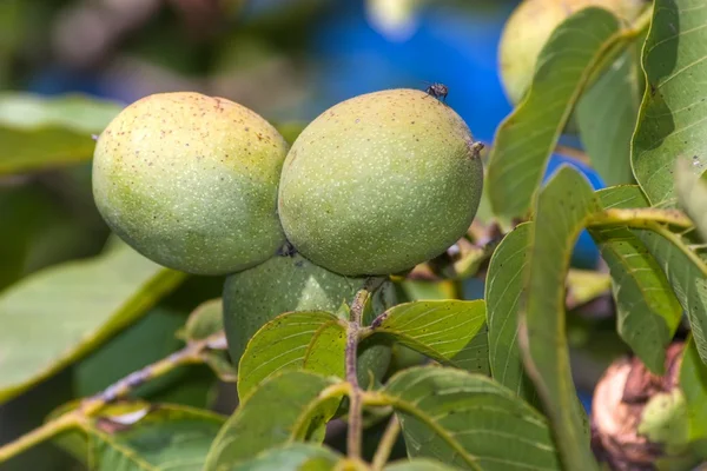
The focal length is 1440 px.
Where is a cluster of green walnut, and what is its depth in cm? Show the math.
Pixel: (288, 198)
Edge pixels: (97, 198), (478, 198)
Span in pixels = 478 - 97 = 381 px
True span: about 9.3 cm
Depth = focal length * true span / span in pixels = 1440 * 9.3 / 381 = 35.1 cm
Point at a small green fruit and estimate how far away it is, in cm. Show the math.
Pixel: (380, 184)
Edge pixels: (285, 229), (471, 139)
Span in pixels = sqrt((471 - 285)^2 + (229 - 139)^2) = 207 px
True span: about 4.9 cm
Depth = focal length * true span / span in pixels = 1440 * 4.9 / 207 = 34.1 cm
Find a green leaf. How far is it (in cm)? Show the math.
Pixel: (550, 309)
Edge pixels: (560, 167), (567, 466)
Span in pixels = sqrt((567 - 560)^2 + (466 - 167)^2) = 299 px
True span: about 6.1 cm
Depth = focal length * true span / span in pixels = 1440 * 6.1 / 299 = 29.4 cm
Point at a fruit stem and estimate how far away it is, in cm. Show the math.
Pixel: (352, 370)
Edge pixels: (350, 457), (369, 278)
Span in pixels = sqrt((369 - 350)^2 + (457 - 278)^2) = 180 px
True span: about 4.0 cm
Depth = focal length * true span / span in pixels = 1440 * 4.0 / 180 = 32.0 cm
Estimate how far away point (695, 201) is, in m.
0.30
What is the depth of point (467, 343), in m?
0.34
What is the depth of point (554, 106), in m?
0.41
